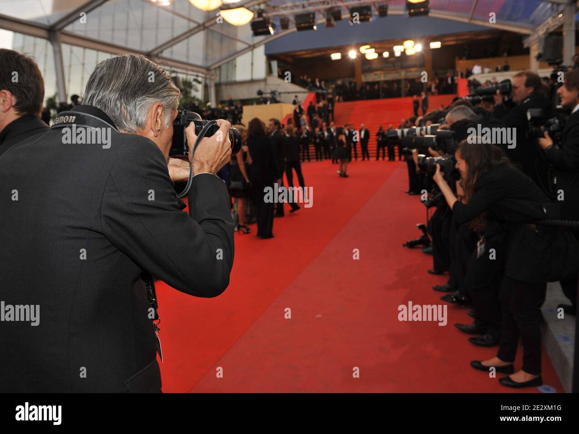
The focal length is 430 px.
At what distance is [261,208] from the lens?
20.6 ft

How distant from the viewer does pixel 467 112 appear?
3.83 metres

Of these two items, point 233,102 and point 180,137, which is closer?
point 180,137

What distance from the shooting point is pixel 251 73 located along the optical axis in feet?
90.2

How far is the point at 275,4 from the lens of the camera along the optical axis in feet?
64.3

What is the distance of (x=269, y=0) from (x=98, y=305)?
2069 centimetres

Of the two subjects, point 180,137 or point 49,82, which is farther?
point 49,82

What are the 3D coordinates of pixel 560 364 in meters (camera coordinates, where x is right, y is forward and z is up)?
(1.58, 2.50, -0.86)

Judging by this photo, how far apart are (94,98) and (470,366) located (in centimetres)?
267

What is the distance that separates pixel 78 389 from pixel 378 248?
15.9 feet

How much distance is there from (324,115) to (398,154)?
454cm

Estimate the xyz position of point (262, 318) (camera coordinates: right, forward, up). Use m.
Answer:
(-0.23, 3.57, -0.84)

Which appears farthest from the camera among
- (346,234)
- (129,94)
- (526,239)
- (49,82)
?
(49,82)

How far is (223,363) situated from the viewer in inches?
113

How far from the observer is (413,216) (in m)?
7.18

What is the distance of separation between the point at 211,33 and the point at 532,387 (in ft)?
76.5

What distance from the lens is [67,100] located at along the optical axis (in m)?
15.4

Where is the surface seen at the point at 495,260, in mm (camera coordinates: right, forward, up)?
(1332, 2779, -279)

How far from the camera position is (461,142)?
9.14ft

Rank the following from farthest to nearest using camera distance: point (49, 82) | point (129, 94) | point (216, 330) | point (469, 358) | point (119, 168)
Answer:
point (49, 82), point (216, 330), point (469, 358), point (129, 94), point (119, 168)

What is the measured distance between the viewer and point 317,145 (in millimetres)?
18066

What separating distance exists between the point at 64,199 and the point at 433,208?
7.96m

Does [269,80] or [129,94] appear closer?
[129,94]
